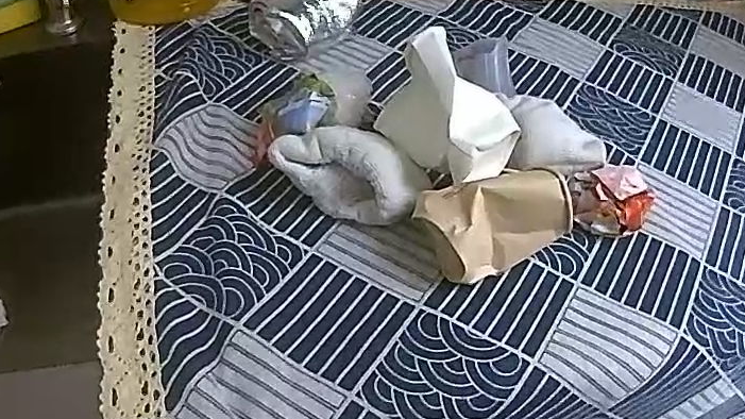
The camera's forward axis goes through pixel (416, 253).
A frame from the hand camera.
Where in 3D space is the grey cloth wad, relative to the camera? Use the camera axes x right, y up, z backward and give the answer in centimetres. [-4.7, 5.0, -39.7]
